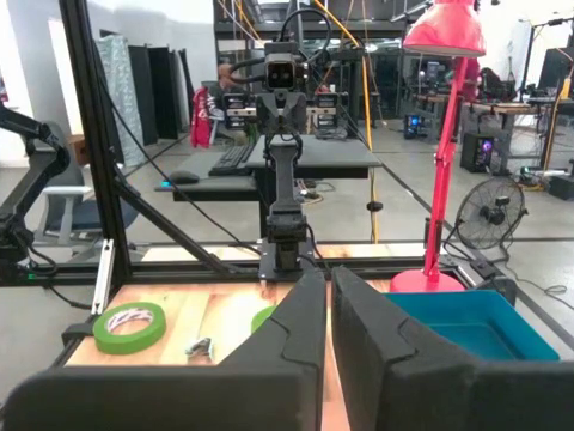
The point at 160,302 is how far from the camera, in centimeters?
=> Approx. 77.3cm.
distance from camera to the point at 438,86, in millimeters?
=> Approx. 5760mm.
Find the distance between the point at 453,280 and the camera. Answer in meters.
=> Approx. 0.781m.
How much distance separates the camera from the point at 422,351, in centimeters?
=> Approx. 6.2cm.
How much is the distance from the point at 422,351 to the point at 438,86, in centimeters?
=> Approx. 642.6cm.
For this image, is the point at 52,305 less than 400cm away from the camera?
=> Yes.
